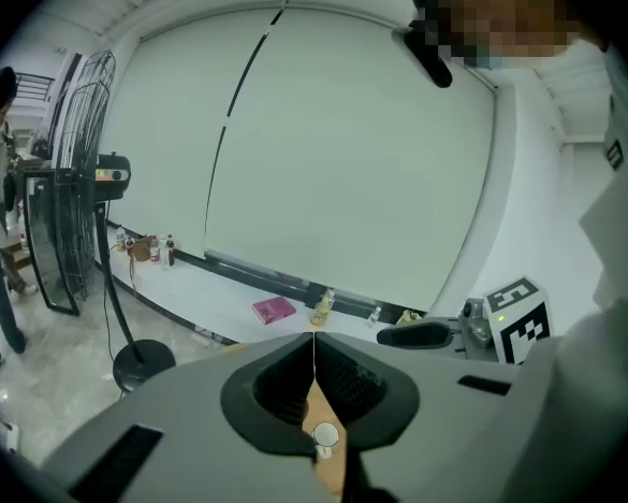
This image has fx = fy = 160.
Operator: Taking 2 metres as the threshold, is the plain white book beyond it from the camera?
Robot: can't see any plain white book
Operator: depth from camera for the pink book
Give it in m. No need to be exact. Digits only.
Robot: 0.94
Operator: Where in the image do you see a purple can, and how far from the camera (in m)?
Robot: no purple can in view
